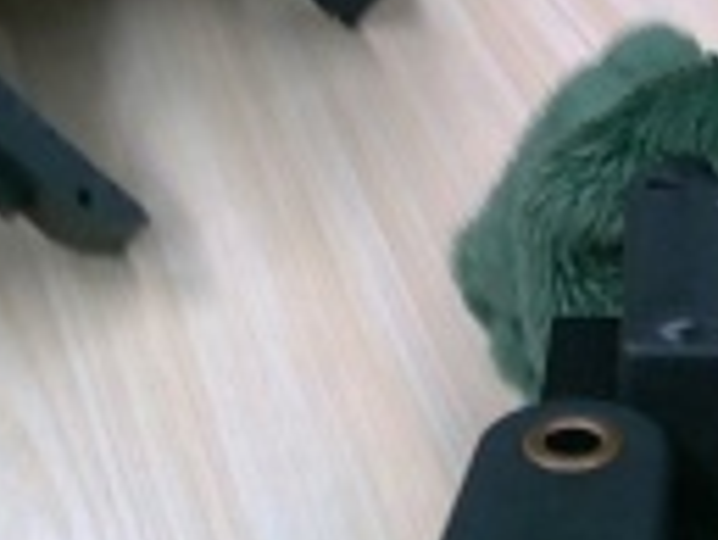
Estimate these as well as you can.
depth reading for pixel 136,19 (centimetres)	31.2
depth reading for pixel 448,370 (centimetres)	22.5
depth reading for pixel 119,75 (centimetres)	30.0
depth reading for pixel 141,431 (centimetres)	23.2
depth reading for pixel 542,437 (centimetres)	7.5
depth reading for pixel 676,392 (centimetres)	7.7
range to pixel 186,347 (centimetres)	24.2
